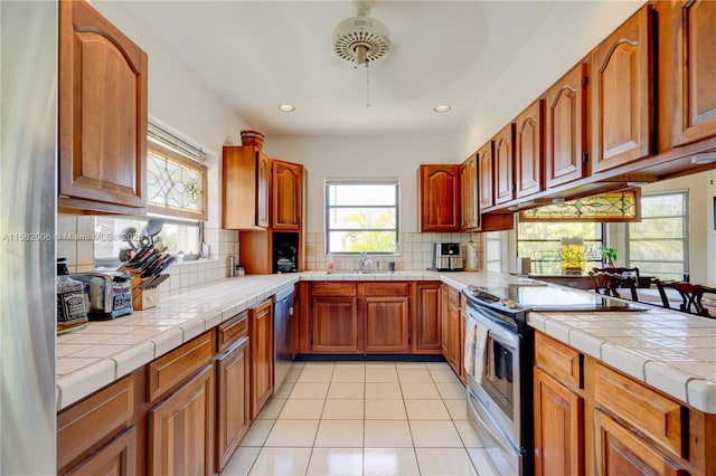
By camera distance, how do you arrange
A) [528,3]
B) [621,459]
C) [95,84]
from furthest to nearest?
[528,3] → [95,84] → [621,459]

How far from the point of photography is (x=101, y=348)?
1.00m

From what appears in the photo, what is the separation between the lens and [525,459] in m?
1.49

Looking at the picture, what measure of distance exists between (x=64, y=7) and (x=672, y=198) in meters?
2.41

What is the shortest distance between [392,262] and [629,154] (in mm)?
2834

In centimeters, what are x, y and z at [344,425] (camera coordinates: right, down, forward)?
(-9, 124, 217)

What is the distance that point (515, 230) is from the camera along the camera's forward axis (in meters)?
3.10

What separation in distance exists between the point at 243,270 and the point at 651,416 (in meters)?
3.14

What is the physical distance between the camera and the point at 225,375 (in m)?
1.63

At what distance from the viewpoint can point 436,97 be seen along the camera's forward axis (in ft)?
9.84

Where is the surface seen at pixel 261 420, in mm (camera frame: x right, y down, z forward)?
(-657, 1241, 2232)

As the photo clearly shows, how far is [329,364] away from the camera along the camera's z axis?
3.28 metres

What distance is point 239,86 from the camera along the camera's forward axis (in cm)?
278

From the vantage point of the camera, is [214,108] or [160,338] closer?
[160,338]

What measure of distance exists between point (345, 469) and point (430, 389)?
117cm

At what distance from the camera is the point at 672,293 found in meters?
1.52

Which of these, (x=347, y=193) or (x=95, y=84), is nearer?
(x=95, y=84)

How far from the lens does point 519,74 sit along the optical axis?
234 cm

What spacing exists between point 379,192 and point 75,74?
10.6 ft

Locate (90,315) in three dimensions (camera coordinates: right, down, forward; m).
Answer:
(-1.08, 0.31, 1.33)

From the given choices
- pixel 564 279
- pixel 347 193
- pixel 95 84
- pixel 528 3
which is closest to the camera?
pixel 95 84

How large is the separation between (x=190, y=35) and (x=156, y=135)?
0.68m

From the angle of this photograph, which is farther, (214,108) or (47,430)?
(214,108)
